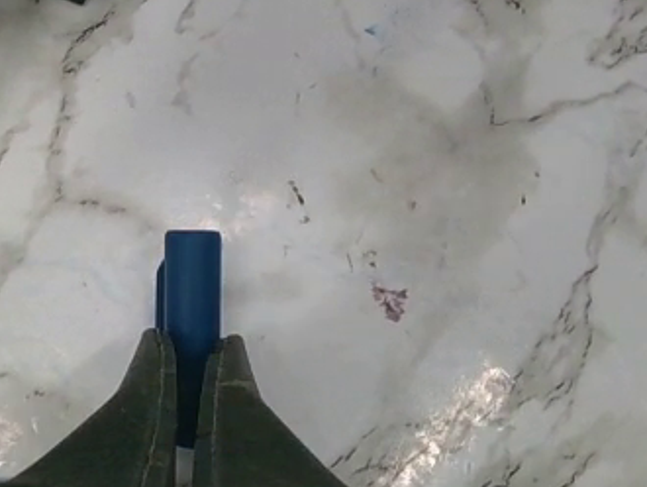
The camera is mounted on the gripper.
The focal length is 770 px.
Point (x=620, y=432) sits 6.8 in from the camera.
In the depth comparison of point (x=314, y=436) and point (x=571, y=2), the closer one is point (x=314, y=436).
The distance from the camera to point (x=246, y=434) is 3.7 in.
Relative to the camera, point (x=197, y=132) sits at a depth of 6.7 in.
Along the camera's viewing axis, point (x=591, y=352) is 6.9 in out.
